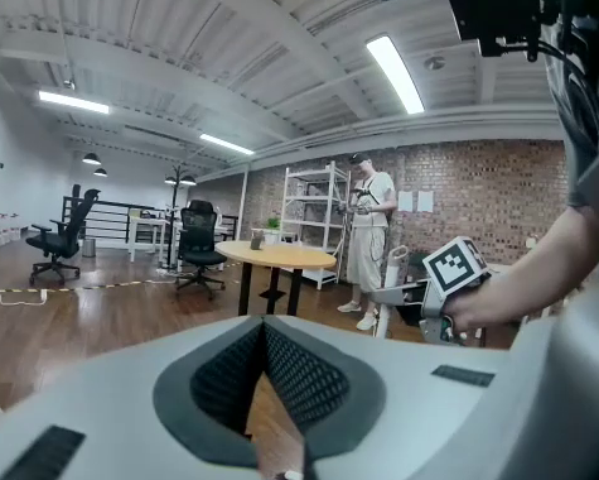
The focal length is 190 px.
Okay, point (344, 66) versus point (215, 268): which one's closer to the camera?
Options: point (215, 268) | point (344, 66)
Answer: point (344, 66)
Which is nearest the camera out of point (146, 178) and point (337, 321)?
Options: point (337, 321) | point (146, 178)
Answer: point (337, 321)
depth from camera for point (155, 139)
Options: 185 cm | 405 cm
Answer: 405 cm
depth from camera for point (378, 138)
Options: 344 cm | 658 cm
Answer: 344 cm
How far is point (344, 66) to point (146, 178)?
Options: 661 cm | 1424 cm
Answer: 661 cm
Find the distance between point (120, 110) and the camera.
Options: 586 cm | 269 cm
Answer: 269 cm
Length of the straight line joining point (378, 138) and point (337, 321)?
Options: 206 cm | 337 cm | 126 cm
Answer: 337 cm
